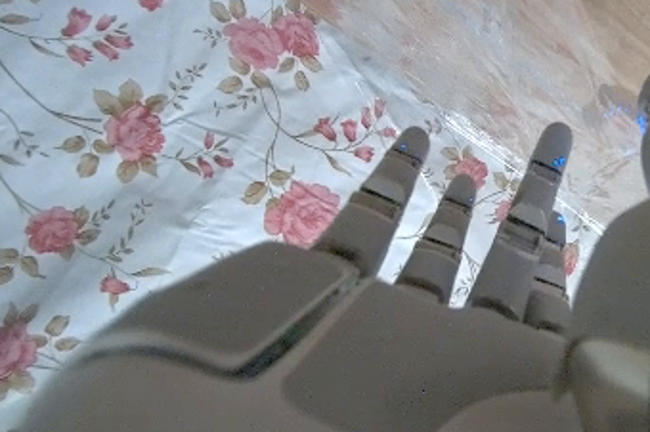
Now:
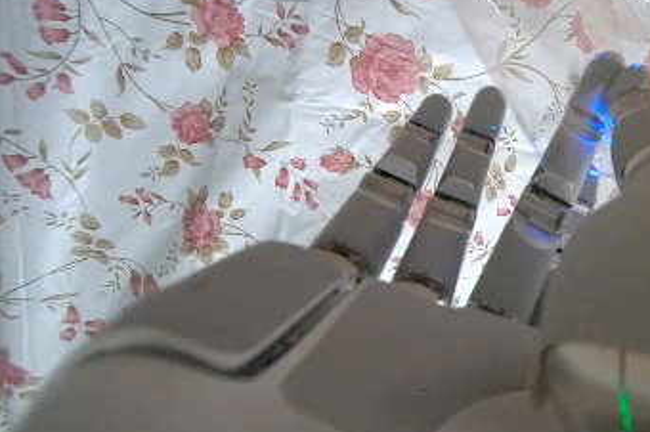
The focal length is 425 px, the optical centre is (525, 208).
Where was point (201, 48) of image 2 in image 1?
[103, 157]
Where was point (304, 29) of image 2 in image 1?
[228, 163]
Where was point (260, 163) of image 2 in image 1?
[123, 288]
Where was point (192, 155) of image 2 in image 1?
[37, 265]
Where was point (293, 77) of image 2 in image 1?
[198, 205]
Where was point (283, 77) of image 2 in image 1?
[187, 203]
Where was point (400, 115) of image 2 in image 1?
hidden
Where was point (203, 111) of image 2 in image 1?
[75, 220]
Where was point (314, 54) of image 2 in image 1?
[230, 188]
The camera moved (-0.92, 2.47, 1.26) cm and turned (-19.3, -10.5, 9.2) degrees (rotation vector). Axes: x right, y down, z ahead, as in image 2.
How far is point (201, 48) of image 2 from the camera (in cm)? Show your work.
Match in image 1: (103, 157)
Lens distortion: small, but non-square pixels can throw off triangulation
Depth by eye: about 51.4 cm
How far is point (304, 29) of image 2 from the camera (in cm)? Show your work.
Match in image 1: (228, 163)
Lens distortion: small, but non-square pixels can throw off triangulation
Depth by eye: about 51.4 cm
